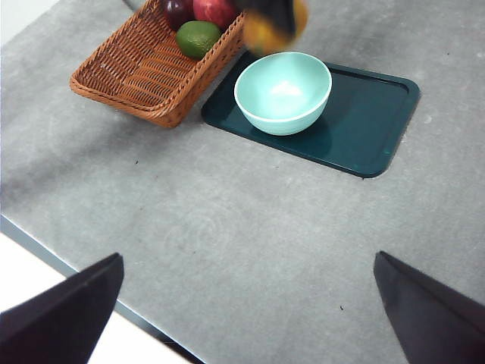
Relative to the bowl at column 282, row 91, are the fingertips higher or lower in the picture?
Lower.

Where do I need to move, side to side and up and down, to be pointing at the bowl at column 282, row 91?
4.6 centimeters to the right, 1.7 centimeters up.

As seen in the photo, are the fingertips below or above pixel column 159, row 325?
Above.

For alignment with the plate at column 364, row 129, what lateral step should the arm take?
14.5 centimeters to the right.

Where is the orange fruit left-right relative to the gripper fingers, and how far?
1.6 centimeters to the right.

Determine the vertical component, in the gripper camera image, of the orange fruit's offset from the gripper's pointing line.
8.6 centimeters up.

